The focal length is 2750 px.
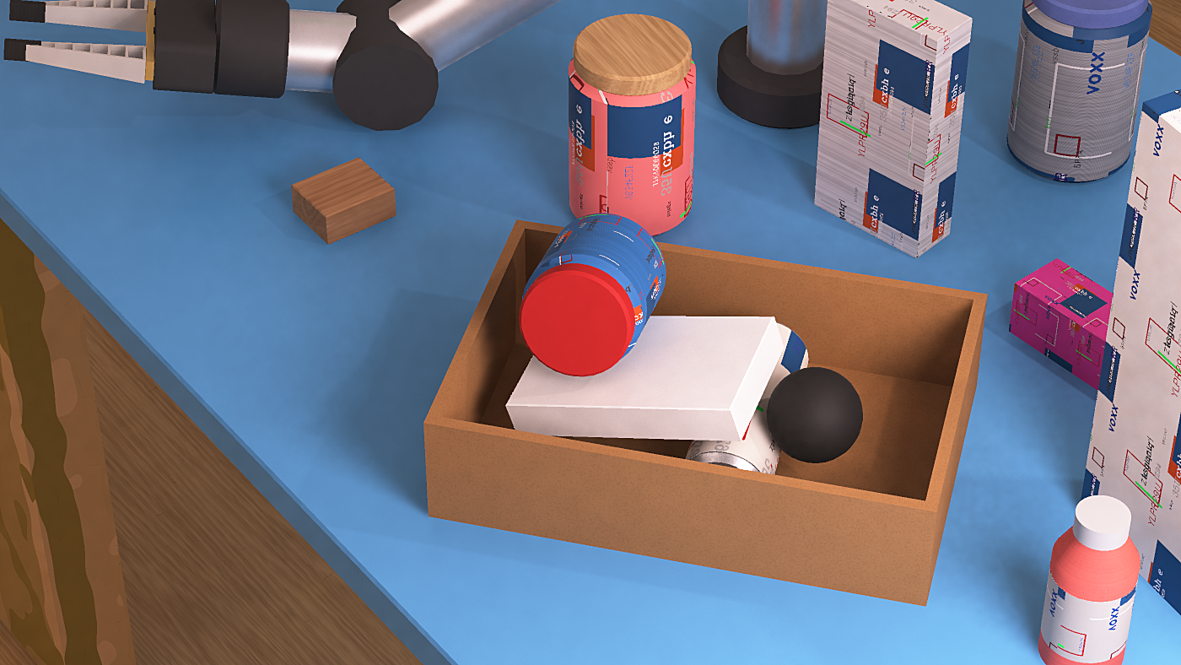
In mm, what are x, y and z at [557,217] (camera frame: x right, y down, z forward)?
(-23, -78, 1870)

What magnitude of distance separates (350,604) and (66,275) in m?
1.040

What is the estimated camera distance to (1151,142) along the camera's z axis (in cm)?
145.9

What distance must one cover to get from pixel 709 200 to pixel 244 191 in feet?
1.050

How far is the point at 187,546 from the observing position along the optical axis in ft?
9.507

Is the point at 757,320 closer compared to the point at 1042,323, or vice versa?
the point at 757,320

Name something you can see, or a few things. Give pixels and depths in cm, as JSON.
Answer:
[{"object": "bottle", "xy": [1091, 587], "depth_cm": 149.6}]

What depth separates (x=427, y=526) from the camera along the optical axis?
5.375ft

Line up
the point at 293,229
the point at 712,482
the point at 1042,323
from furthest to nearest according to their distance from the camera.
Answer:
the point at 293,229 → the point at 1042,323 → the point at 712,482

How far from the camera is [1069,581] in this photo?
150.1 cm

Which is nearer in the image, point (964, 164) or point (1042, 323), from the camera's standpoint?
point (1042, 323)

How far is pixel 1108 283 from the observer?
181.5cm

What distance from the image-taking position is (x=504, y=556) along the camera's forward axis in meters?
1.619

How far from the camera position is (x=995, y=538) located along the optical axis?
1.630m

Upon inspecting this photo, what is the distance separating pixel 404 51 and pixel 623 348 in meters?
0.380

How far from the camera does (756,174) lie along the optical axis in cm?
190.8

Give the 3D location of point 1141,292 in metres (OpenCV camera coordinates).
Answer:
(0.303, -0.022, 1.512)

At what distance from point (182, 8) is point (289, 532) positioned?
107.9 centimetres
